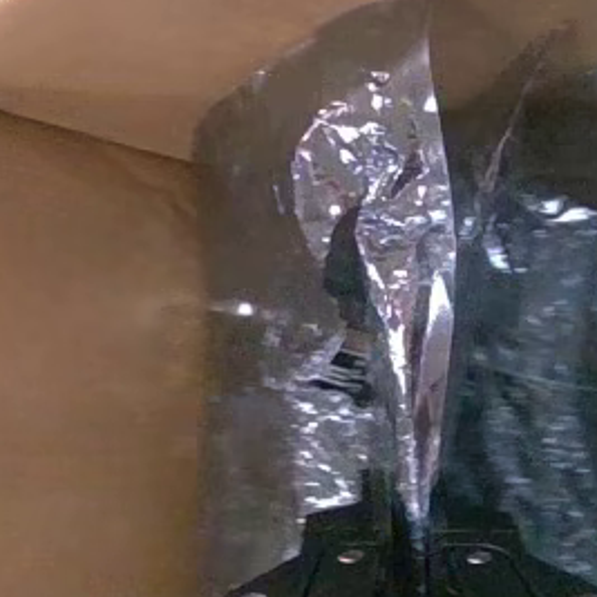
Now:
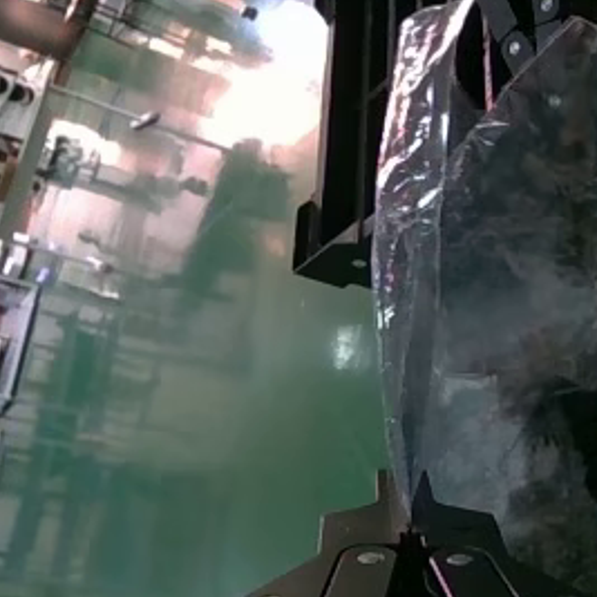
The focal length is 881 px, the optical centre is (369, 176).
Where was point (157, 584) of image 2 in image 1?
out of view
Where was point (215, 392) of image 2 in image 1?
out of view
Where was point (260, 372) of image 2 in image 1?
hidden
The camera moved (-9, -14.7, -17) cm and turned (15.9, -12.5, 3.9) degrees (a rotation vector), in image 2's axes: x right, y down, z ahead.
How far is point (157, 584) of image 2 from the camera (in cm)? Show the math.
Same point in image 1: out of view, so can't triangulate
Depth by eye ≈ 310.9 cm
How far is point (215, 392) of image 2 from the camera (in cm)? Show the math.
Same point in image 1: out of view, so can't triangulate
Depth by eye ≈ 325.3 cm
